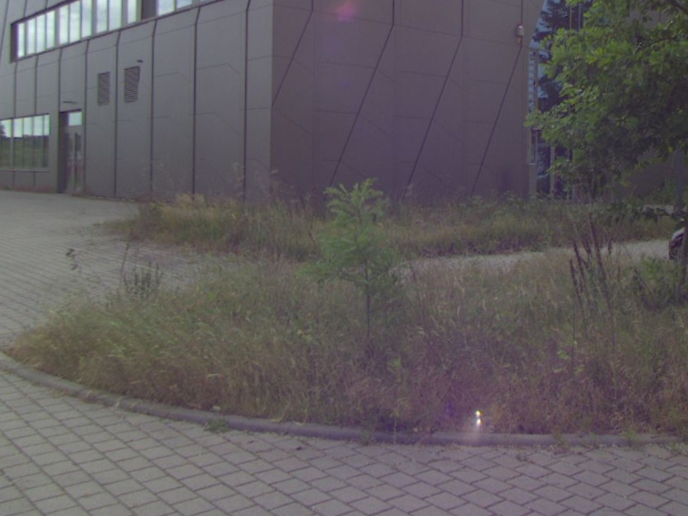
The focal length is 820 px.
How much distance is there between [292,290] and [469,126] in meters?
18.4

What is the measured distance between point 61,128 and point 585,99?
25803 millimetres

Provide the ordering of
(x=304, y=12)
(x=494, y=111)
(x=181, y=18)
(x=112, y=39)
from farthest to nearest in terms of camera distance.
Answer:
(x=112, y=39) → (x=494, y=111) → (x=181, y=18) → (x=304, y=12)

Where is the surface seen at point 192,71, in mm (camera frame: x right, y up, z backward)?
(-4205, 4985, -22453)

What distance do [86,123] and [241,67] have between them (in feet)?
34.4

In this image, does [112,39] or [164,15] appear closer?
[164,15]

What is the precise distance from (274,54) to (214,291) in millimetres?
13838

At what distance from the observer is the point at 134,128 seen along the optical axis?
25560mm

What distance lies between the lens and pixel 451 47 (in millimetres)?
23209

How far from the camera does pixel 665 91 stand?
759 centimetres

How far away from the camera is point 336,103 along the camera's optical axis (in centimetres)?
2080

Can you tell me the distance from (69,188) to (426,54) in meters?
14.0

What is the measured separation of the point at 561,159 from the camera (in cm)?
870

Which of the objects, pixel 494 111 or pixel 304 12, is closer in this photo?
pixel 304 12

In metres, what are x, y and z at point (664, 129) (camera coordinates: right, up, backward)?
(3.06, 1.17, -7.63)

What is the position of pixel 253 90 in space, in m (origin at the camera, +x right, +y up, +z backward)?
(-2.28, 4.02, -20.17)

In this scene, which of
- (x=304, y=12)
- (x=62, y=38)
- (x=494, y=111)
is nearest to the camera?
(x=304, y=12)

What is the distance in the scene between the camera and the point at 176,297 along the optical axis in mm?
6730

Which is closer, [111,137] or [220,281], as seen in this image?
[220,281]

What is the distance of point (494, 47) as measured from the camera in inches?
956

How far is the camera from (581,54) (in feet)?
25.1

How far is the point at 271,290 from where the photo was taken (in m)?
6.28

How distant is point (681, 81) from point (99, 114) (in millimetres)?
23448
